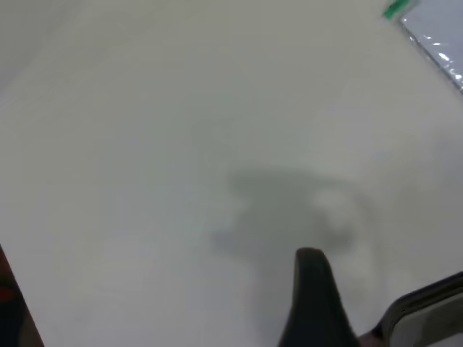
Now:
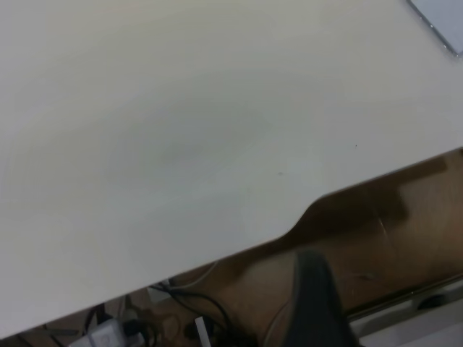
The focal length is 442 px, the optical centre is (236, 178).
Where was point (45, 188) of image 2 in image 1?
[173, 312]
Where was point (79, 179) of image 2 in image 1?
[198, 303]
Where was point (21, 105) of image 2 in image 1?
[140, 244]
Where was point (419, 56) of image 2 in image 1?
out of view
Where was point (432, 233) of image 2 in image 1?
out of view
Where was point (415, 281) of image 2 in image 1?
out of view
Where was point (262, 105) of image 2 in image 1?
[342, 224]
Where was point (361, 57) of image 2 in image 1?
[430, 170]
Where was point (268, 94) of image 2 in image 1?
[347, 213]
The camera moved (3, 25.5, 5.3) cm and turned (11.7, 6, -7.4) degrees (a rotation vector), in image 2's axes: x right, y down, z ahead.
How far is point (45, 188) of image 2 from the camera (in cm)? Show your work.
Same point in image 1: (173, 312)
Lens distortion: small
Corrected for the turn = (173, 312) rotated by (-11.7, -6, 7.4) degrees = (92, 409)
Shift in y = 409 − 188 = 221 px
Pixels from centre = 409 − 178 = 231 px
Depth = (focal length × move down − pixels from centre × move ahead) ÷ shift = (442 × 25.5 − 231 × 5.3) ÷ 221 = (11271 − 1224.3) ÷ 221 = 10046.7 ÷ 221 = 45.5 cm
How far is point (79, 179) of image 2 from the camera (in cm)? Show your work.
Same point in image 1: (198, 303)
Lens distortion: small
Corrected for the turn = (198, 303) rotated by (-11.7, -6, 7.4) degrees = (122, 401)
Shift in y = 401 − 179 = 222 px
Pixels from centre = 401 − 178 = 223 px
Depth = (focal length × move down − pixels from centre × move ahead) ÷ shift = (442 × 25.5 − 223 × 5.3) ÷ 222 = (11271 − 1181.9) ÷ 222 = 10089.1 ÷ 222 = 45.4 cm
